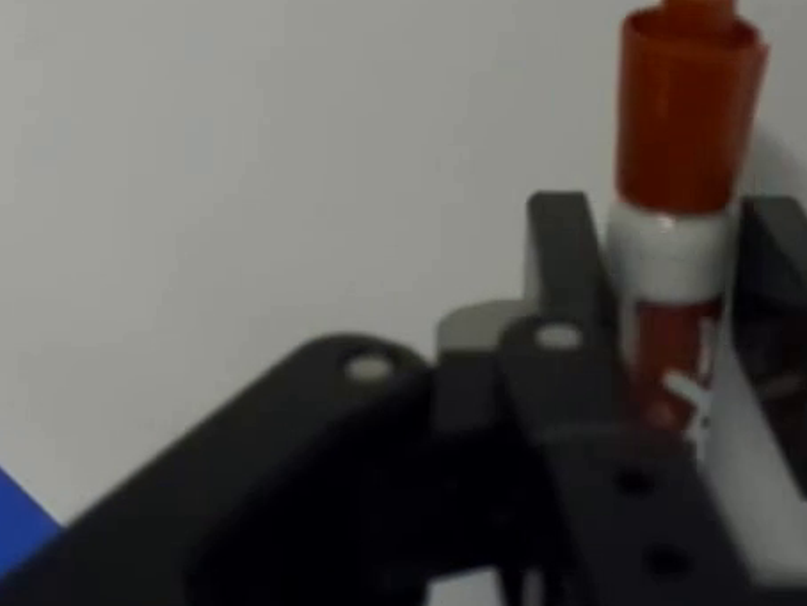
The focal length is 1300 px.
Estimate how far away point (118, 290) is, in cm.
22.5
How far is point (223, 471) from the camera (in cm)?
10.5
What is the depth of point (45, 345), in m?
0.230
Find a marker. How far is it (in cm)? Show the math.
Pixel: (692, 54)
Edge pixels: (613, 206), (732, 217)
Size in the image = sqrt((732 - 613)**2 + (217 - 206)**2) = 120 px
Real size ~ 1.5 cm
Distance = focal length * real size / size in the image = 1300 * 1.5 / 120 = 16.2 cm
